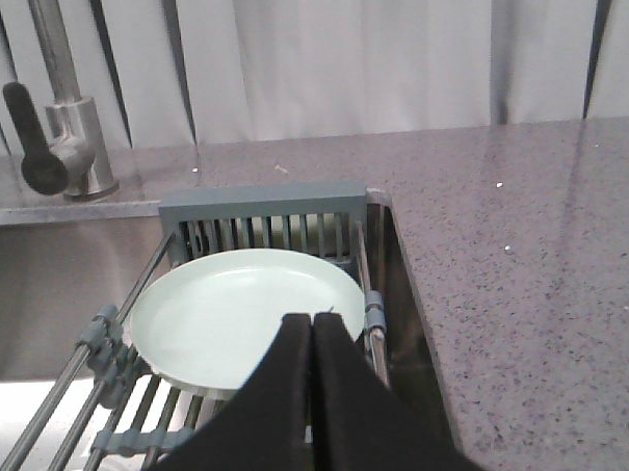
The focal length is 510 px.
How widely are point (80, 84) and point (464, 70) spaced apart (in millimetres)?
454

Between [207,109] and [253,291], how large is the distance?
0.271 metres

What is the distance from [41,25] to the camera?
0.448 m

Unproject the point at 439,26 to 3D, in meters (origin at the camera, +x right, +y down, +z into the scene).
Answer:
(0.139, -0.234, 0.573)

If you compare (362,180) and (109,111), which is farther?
(109,111)

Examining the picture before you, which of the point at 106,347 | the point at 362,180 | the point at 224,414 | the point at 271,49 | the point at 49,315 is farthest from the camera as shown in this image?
the point at 271,49

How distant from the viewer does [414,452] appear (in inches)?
2.60

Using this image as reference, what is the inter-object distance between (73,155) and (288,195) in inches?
7.63

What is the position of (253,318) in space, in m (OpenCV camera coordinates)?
(-0.050, 0.068, 0.419)

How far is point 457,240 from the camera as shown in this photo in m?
0.379

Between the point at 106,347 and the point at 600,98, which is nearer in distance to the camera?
the point at 106,347

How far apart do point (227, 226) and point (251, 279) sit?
0.183 feet

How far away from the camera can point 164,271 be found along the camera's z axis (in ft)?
1.555

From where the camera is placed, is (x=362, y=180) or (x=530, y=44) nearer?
(x=362, y=180)

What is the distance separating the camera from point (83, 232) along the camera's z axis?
0.496 metres

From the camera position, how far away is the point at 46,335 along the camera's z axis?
1.823 feet

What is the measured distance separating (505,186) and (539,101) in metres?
0.216

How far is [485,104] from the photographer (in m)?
0.611

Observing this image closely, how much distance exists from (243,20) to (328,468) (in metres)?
0.587

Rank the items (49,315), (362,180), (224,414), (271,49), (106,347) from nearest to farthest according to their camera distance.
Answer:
(224,414) < (106,347) < (362,180) < (49,315) < (271,49)

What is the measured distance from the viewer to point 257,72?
606mm

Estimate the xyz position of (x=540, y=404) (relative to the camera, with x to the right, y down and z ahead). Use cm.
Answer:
(10.4, 7.8, 24.1)

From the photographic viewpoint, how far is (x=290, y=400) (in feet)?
0.262
